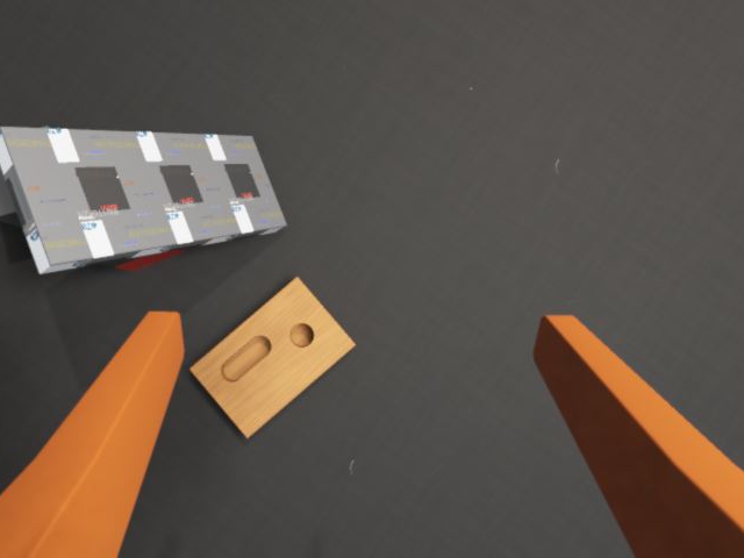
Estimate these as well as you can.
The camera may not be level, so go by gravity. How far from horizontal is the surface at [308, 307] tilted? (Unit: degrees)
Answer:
0
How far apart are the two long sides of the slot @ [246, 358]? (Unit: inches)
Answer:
0.6
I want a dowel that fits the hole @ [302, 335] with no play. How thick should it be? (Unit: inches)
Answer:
0.7
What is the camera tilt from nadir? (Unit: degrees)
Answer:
7
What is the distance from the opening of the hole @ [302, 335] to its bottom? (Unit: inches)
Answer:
0.6
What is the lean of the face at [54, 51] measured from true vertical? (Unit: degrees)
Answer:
90
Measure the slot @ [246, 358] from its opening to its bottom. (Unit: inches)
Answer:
0.5
